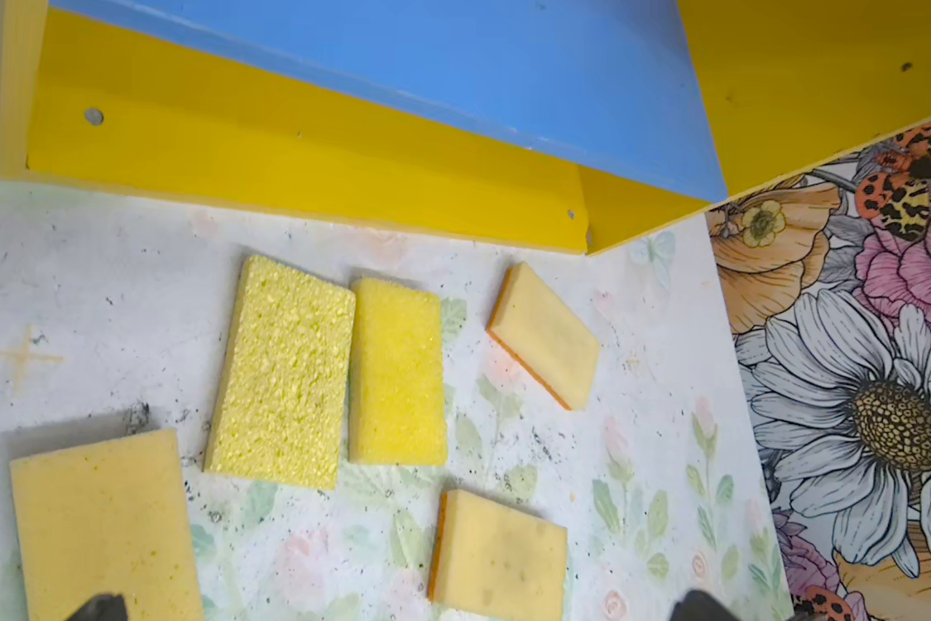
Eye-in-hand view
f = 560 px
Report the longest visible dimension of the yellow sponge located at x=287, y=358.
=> Approx. 12 cm
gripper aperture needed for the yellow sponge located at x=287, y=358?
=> Approx. 8 cm
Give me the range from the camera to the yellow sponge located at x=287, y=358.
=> Approx. 34 cm
